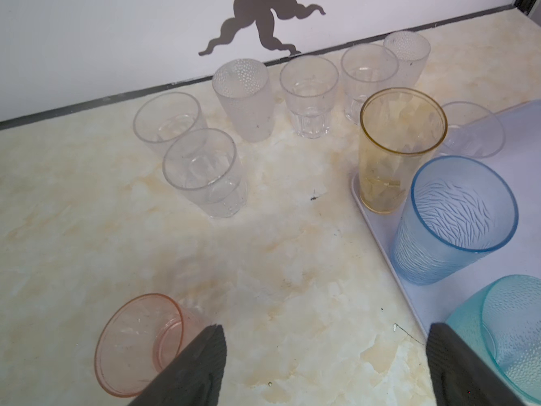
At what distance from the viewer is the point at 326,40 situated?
1.809 feet

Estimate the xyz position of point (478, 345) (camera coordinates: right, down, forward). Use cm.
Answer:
(15.2, 9.8, 18.0)

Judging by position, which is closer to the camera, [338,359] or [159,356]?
[338,359]

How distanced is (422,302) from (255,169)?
281mm

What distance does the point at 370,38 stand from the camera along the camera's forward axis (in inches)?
21.94

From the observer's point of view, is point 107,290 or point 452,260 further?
point 107,290

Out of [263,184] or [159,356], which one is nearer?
[159,356]

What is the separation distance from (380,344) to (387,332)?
15 mm

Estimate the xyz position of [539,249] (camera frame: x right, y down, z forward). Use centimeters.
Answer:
(33.3, 5.6, 28.4)

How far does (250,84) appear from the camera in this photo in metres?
0.381

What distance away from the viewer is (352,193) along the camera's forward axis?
0.365 metres

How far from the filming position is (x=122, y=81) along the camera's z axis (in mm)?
566

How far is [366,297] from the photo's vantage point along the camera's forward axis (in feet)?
1.017

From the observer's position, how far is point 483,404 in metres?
0.058

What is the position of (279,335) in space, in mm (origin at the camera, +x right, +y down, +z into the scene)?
(14, 136, 315)

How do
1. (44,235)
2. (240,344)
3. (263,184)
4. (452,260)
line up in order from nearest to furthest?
(452,260), (240,344), (263,184), (44,235)

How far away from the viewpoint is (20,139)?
0.539 metres

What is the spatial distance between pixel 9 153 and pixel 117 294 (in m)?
0.328

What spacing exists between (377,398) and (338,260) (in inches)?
5.36

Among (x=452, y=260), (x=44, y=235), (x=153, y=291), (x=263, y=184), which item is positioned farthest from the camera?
(x=44, y=235)

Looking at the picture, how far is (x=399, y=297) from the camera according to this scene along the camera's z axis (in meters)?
0.302

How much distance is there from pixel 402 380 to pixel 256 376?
15.0 cm

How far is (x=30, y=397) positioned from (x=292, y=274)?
287 mm
